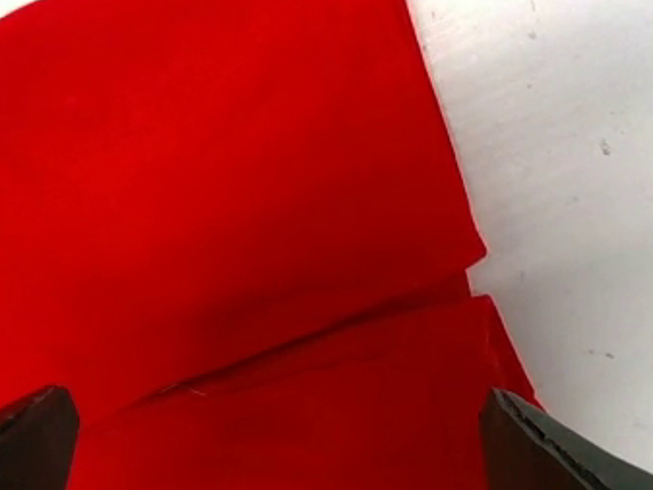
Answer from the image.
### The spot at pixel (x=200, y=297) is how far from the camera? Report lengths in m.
0.208 meters.

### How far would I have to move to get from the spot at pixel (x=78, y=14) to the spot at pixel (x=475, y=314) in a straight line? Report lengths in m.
0.128 meters.

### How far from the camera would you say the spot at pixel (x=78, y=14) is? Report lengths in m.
0.189 meters.

